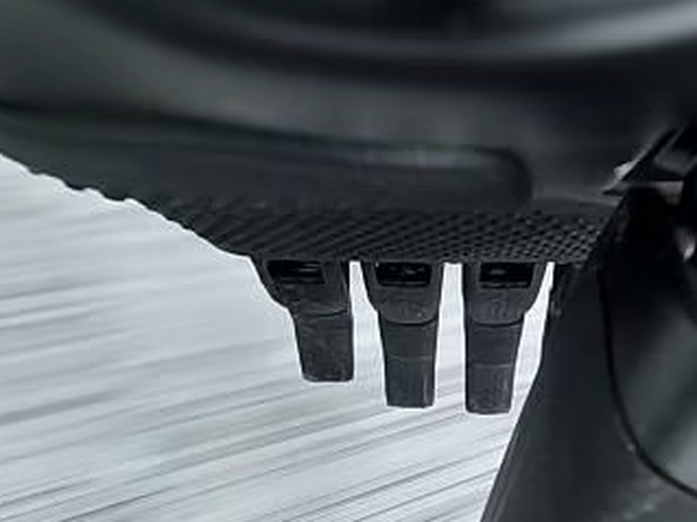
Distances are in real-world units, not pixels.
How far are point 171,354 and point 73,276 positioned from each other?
91mm

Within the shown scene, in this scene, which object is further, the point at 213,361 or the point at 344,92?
the point at 213,361

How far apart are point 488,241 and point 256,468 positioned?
0.499 metres

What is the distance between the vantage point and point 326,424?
0.581 m

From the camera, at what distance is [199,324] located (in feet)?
1.889

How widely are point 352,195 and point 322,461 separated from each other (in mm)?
534

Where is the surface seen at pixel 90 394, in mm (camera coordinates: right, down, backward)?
(-191, 103, -532)

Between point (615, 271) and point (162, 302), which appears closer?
point (615, 271)

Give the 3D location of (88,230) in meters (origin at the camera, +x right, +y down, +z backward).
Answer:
(-0.198, -0.019, -0.575)

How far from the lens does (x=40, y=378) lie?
20.72 inches

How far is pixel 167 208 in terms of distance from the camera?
92 millimetres

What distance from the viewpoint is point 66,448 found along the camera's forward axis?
0.514m

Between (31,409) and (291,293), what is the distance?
1.440ft

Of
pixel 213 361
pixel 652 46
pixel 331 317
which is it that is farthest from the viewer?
pixel 213 361

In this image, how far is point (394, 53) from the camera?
5.3 centimetres

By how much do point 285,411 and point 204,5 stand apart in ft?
1.780

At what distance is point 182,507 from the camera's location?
522mm

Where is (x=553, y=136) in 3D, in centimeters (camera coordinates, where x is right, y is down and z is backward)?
(1.8, -1.1, -5.7)

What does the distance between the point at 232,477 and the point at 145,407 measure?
8.6cm

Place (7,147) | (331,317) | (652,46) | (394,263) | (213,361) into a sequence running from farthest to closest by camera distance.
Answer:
(213,361) > (331,317) > (394,263) > (7,147) > (652,46)

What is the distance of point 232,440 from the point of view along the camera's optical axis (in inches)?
21.72

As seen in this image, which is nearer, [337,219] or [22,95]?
[22,95]

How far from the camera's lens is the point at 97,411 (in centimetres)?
53.0
